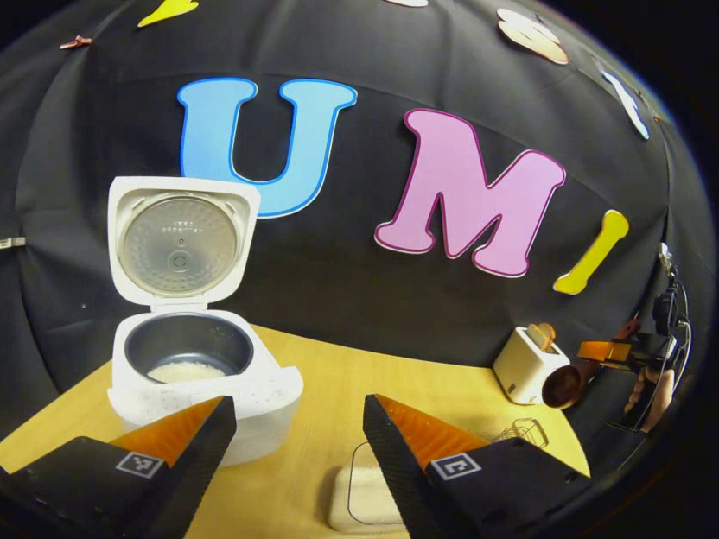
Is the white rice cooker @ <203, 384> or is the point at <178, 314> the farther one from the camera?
point at <178, 314>
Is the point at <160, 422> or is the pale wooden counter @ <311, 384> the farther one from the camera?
pale wooden counter @ <311, 384>
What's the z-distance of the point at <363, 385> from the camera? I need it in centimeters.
56
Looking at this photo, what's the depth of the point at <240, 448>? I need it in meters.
0.24
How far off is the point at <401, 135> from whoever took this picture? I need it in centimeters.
42
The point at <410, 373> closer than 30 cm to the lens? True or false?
false
